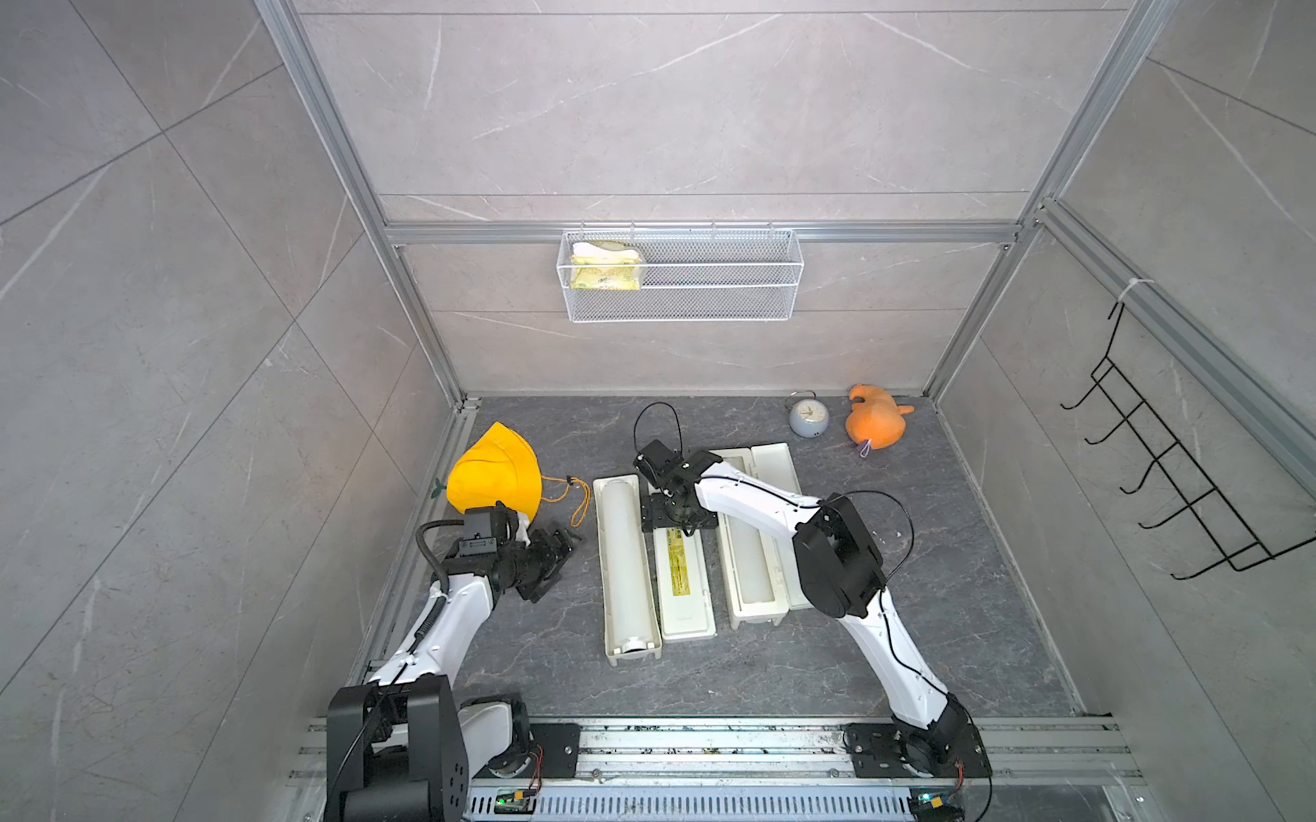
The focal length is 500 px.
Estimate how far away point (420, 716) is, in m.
0.41
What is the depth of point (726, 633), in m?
0.87
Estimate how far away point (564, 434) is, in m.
1.16
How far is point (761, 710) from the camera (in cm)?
79.0
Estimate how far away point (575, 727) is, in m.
0.77
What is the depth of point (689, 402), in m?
1.22
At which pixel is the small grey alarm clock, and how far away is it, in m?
(808, 416), 1.132 m
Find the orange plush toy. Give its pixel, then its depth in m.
(877, 420), 1.077 m
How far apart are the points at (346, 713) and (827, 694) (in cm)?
68.1
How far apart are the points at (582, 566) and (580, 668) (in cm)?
18.2
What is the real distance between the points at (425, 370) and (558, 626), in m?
0.66
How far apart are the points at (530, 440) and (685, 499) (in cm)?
52.5
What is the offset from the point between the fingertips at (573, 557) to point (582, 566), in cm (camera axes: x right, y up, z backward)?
0.4, -3.5, -7.1
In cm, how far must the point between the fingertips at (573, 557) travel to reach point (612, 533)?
8.7
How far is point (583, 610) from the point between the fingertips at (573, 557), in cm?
10.4
